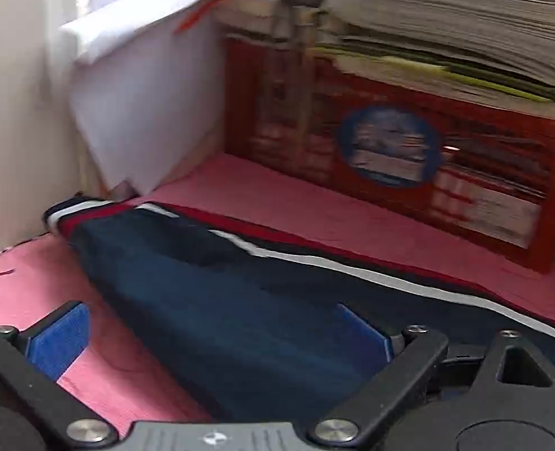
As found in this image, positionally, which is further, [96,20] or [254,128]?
[254,128]

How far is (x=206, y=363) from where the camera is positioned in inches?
7.41

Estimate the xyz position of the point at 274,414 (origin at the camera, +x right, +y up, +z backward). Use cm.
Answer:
(0.1, -8.6, -17.9)

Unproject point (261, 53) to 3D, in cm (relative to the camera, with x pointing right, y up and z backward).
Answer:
(-1.1, 15.9, -37.2)

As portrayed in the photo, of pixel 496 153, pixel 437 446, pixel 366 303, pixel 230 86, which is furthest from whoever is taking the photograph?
pixel 230 86

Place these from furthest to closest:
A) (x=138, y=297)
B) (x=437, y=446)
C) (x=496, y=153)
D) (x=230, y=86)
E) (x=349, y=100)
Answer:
(x=230, y=86)
(x=349, y=100)
(x=496, y=153)
(x=138, y=297)
(x=437, y=446)

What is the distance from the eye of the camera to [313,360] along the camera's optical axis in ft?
0.629

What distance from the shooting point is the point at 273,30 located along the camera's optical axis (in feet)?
1.149

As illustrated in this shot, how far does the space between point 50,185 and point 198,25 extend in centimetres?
20.2

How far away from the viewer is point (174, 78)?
364mm

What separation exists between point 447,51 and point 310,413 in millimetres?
247

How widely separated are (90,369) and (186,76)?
28.1 cm

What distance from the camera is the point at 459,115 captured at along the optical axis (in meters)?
0.319

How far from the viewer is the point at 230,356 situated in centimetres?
18.9

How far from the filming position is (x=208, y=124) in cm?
42.1

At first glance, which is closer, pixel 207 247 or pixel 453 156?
pixel 207 247

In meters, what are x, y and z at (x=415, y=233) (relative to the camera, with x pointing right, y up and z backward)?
(0.125, -0.008, -0.366)

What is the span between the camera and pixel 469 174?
13.06 inches

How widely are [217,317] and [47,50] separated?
22.0cm

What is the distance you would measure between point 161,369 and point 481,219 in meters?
0.281

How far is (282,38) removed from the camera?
347 mm

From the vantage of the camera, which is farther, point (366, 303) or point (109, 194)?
point (109, 194)

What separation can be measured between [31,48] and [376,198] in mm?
314
